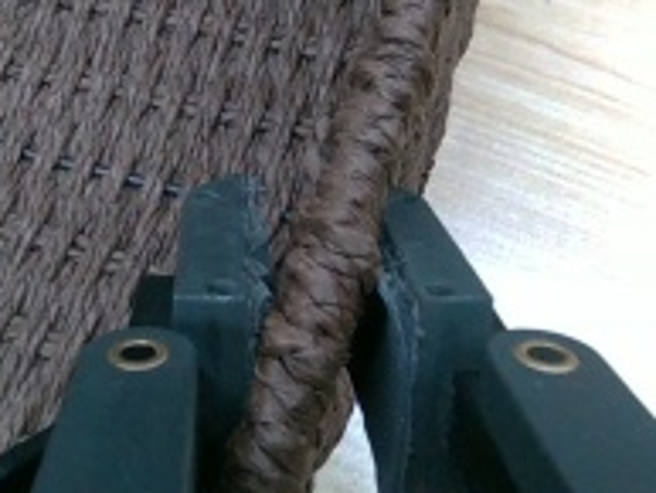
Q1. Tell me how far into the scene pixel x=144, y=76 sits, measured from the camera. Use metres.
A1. 0.18 m.

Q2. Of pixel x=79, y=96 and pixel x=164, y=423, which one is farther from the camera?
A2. Pixel x=79, y=96.

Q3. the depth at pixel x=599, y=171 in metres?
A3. 0.21 m.

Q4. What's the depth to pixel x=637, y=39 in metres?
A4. 0.22 m.

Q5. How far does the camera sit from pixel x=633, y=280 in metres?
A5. 0.20 m.

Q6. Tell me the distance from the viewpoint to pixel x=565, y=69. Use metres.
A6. 0.22 m.

